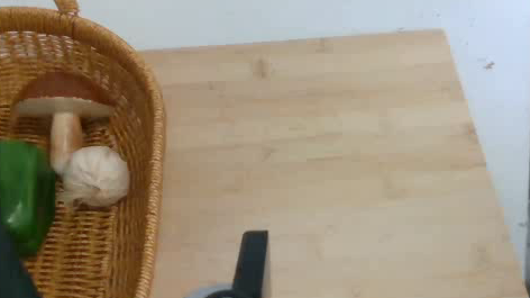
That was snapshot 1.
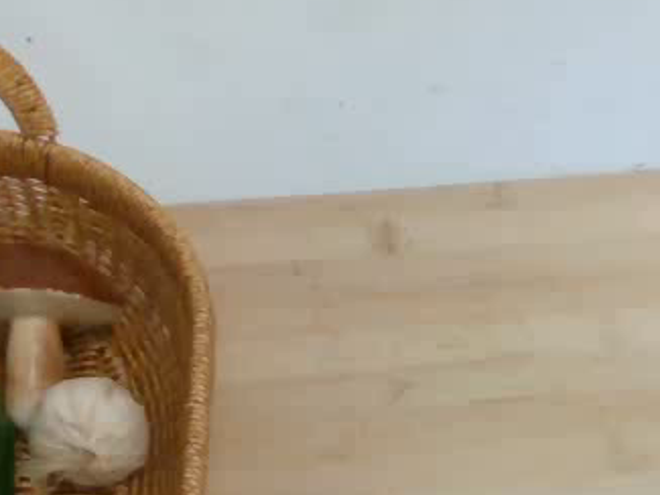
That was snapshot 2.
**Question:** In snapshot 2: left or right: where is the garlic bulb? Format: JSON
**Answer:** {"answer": "left"}

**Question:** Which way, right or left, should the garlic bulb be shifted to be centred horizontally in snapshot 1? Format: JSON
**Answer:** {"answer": "right"}

